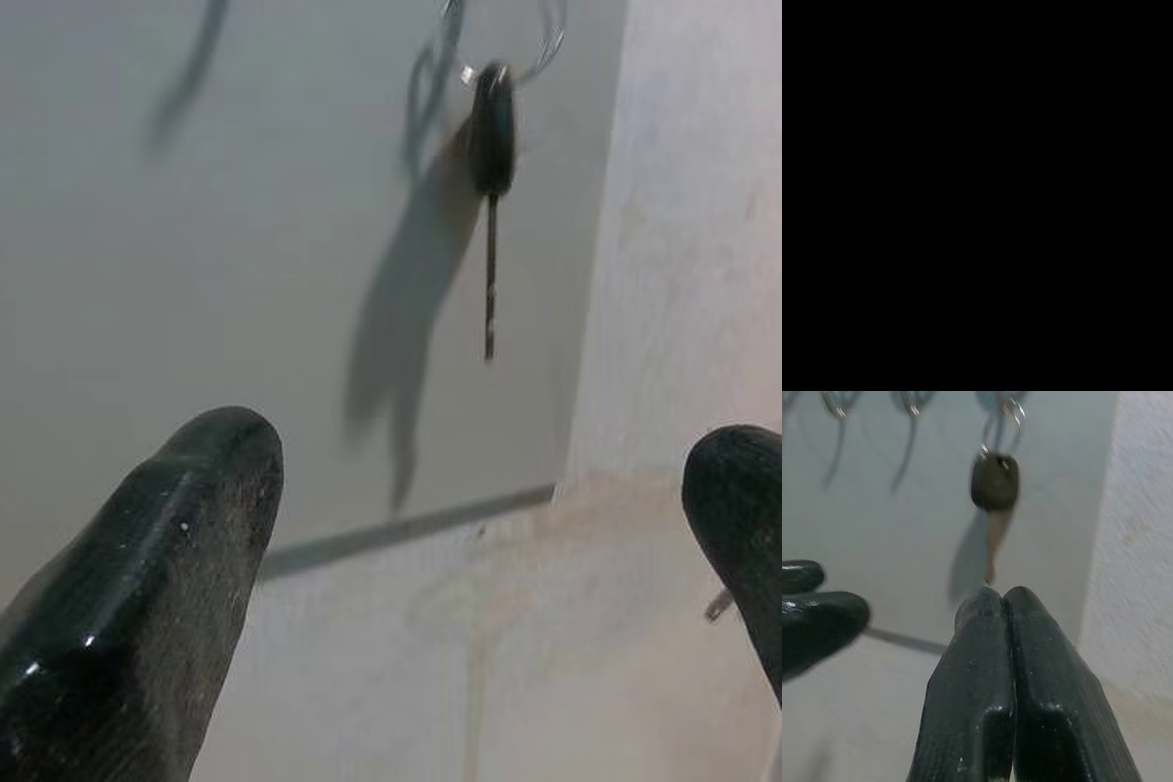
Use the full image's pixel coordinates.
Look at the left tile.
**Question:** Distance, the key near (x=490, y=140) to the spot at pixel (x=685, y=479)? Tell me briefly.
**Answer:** Roughly 10.8 cm.

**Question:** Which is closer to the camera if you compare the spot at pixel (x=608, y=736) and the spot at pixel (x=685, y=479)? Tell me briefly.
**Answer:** The spot at pixel (x=685, y=479) is nearer the lens.

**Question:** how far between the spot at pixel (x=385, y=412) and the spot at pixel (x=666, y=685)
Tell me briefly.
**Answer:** Best guess: 26.5 cm.

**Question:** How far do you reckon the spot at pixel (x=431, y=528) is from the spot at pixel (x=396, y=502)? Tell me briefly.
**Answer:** Looks like 2.2 cm.

